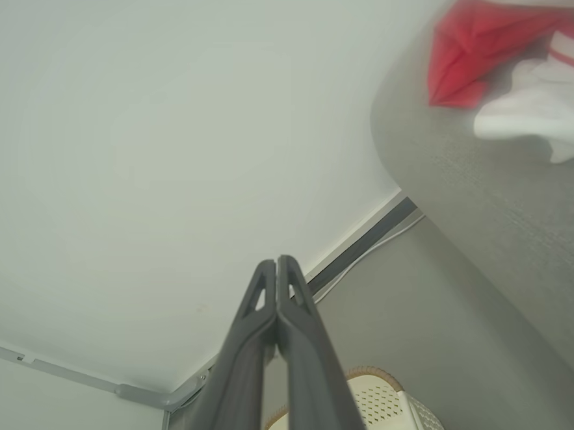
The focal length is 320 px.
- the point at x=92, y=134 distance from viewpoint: 527 millimetres.
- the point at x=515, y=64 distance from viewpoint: 233 millimetres.
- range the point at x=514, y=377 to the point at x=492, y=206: 337 millimetres.
